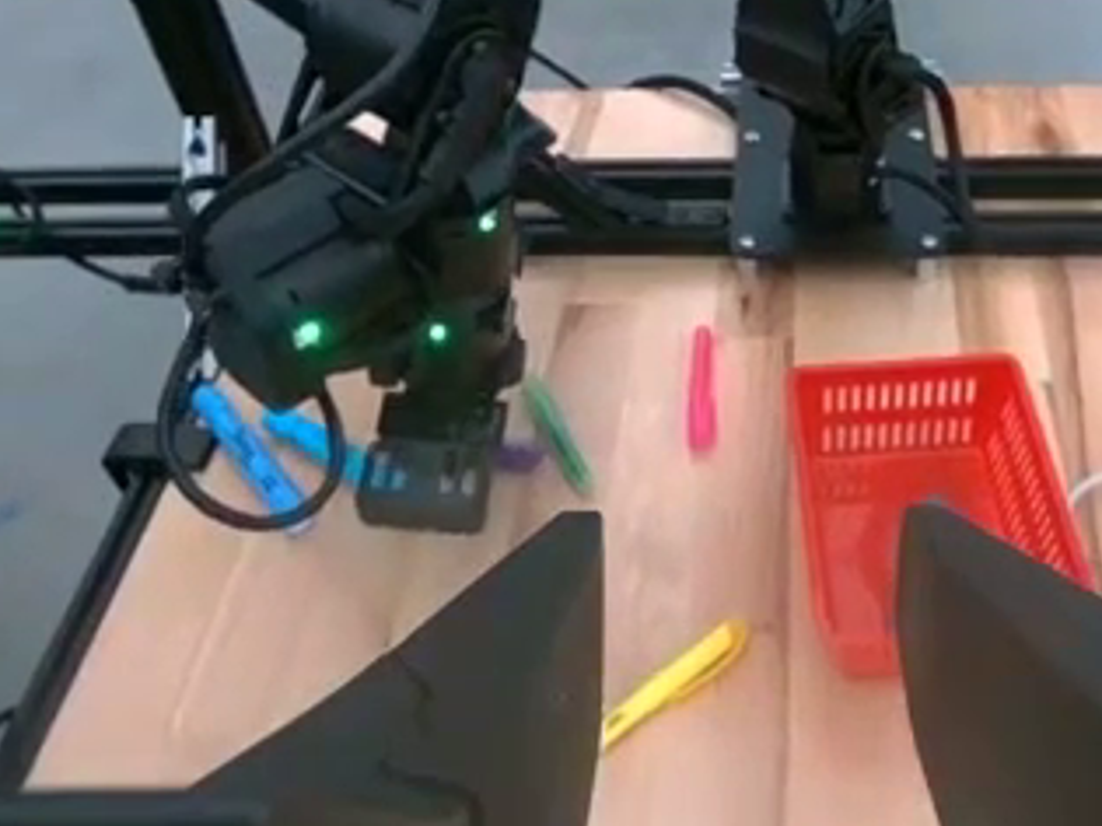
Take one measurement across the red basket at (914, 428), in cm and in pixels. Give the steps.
Actual span ≈ 12.2 cm
Edges: (802, 527), (1061, 490)
Span in pixels = sqrt((1061 - 802)^2 + (527 - 490)^2) = 262 px
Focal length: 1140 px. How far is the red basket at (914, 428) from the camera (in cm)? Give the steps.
Depth = focal length * actual span / span in pixels = 1140 * 12.2 / 262 = 53.1 cm
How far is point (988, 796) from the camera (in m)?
0.084
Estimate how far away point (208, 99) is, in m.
0.652
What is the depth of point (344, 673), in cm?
52.7
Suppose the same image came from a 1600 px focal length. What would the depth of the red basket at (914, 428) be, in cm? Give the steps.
Depth = focal length * actual span / span in pixels = 1600 * 12.2 / 262 = 74.5 cm
